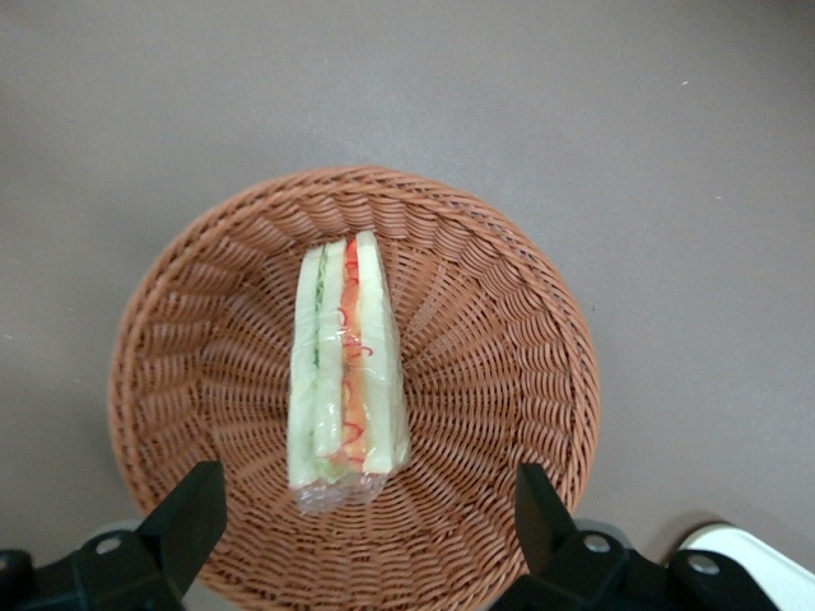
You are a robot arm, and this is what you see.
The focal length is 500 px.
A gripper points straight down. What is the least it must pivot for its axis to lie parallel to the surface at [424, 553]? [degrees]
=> 37
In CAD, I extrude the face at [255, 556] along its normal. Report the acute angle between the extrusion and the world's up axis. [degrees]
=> 54
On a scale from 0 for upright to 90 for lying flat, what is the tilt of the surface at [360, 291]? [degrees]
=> 45
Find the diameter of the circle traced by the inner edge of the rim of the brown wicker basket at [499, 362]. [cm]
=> 26
